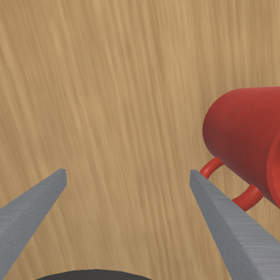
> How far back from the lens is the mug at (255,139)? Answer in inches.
around 4.8 in
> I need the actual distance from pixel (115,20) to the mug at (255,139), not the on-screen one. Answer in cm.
around 15.8 cm
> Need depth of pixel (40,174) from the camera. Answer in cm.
around 22.1 cm
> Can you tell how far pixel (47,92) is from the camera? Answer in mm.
around 202 mm
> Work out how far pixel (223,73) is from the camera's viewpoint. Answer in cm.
around 20.2 cm
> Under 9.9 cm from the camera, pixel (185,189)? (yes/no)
no
